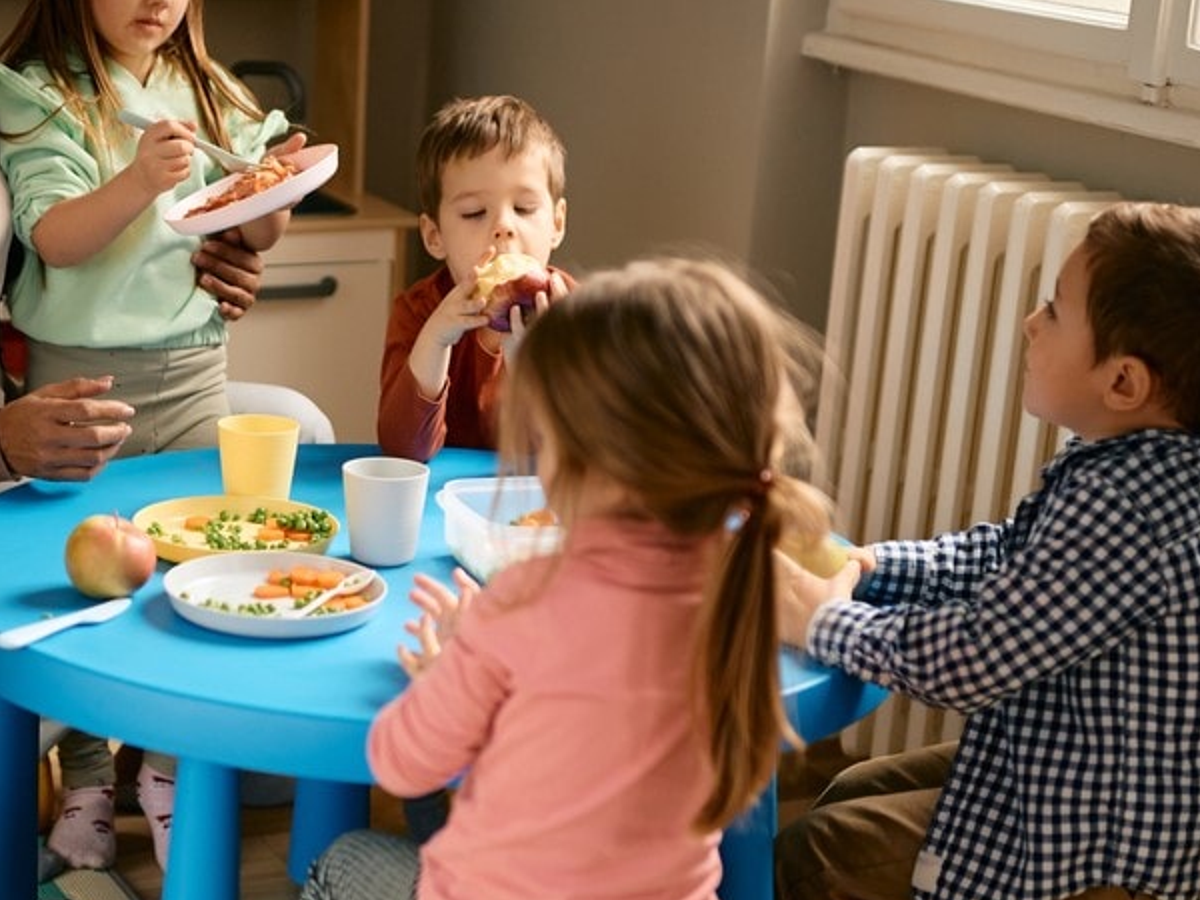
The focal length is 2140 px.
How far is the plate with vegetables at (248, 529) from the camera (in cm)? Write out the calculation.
Opposite edges: (145, 533), (337, 519)
True size: about 18.1 cm
Apparent size = sqrt((337 - 145)^2 + (533 - 519)^2) = 193 px
Depth = focal length * true size / apparent size = 2140 * 18.1 / 193 = 200.7 cm
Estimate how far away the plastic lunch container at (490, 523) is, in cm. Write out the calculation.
Opposite edges: (444, 540), (545, 499)
True size: about 9.8 cm
Apparent size = sqrt((545 - 444)^2 + (540 - 499)^2) = 109 px
Depth = focal length * true size / apparent size = 2140 * 9.8 / 109 = 192.4 cm
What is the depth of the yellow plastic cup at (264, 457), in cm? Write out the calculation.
Opposite edges: (259, 413), (259, 500)
True size: about 8.5 cm
Apparent size = 500 - 413 = 87 px
Depth = focal length * true size / apparent size = 2140 * 8.5 / 87 = 209.1 cm
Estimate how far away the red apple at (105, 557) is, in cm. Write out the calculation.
Opposite edges: (64, 557), (158, 557)
True size: about 8.1 cm
Apparent size = 158 - 64 = 94 px
Depth = focal length * true size / apparent size = 2140 * 8.1 / 94 = 184.4 cm
